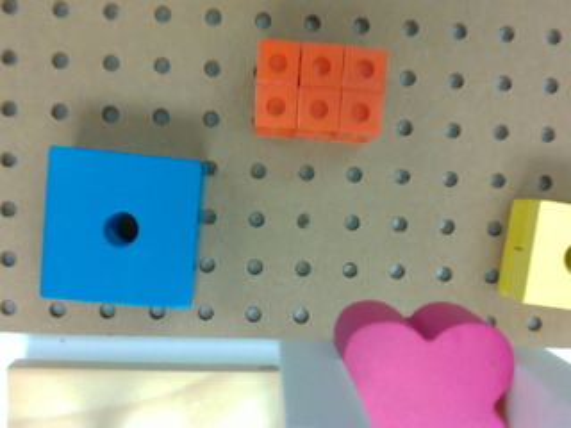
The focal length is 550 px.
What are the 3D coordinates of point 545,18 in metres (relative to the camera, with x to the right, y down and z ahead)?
(0.132, -0.099, 0.281)

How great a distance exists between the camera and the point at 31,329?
27.8 centimetres

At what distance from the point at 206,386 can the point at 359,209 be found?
0.117 metres

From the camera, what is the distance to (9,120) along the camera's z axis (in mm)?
271

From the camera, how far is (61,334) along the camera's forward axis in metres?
0.279

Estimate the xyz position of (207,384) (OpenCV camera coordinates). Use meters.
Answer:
(-0.039, 0.084, 0.270)

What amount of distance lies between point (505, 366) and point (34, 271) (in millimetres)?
232

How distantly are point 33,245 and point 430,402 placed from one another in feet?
0.727

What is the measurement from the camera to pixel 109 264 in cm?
24.7

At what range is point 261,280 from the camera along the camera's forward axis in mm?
281

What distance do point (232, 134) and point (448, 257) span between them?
5.05 inches

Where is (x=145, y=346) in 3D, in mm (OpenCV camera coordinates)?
(-72, 68, 281)

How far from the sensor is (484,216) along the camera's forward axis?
285 mm

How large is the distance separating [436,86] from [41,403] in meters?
0.250

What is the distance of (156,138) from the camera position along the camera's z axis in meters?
0.274

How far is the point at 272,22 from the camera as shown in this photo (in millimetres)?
274

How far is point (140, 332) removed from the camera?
11.02 inches

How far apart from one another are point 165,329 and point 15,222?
91 millimetres
